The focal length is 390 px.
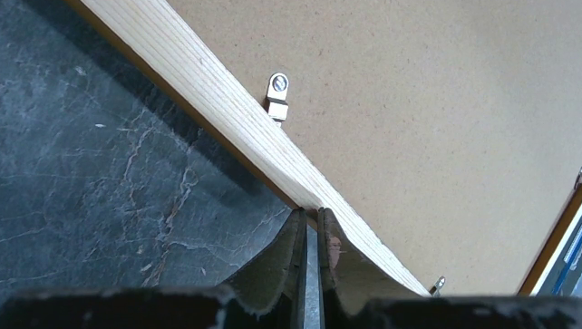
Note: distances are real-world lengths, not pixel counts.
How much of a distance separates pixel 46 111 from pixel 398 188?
0.144 meters

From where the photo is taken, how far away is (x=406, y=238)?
0.202 metres

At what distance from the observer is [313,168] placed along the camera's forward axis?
0.463 feet

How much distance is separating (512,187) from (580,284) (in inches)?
12.13

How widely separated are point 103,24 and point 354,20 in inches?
3.42

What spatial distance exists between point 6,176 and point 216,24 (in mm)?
70

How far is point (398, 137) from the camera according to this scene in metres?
0.178

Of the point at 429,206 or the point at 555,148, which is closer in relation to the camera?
the point at 429,206

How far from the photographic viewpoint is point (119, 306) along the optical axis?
3.4 centimetres

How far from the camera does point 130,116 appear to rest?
12.1 centimetres

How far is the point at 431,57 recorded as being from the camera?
0.176 meters

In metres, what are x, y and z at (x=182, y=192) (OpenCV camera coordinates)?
(-0.037, 0.010, 0.137)

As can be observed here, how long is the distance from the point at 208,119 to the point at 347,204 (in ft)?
0.223

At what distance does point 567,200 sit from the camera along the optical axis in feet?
1.075

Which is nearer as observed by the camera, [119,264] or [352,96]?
[119,264]

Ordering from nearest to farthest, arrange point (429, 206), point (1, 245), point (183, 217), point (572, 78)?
1. point (1, 245)
2. point (183, 217)
3. point (429, 206)
4. point (572, 78)

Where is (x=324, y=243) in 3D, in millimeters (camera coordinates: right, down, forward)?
(9, 21, 105)

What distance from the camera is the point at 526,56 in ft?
0.736

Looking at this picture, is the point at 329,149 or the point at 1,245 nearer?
the point at 1,245

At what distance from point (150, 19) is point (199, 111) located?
27 millimetres

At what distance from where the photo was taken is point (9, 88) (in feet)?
0.338

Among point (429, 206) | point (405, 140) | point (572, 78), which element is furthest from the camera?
point (572, 78)

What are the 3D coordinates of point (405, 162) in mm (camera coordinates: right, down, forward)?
(55, -1, 186)
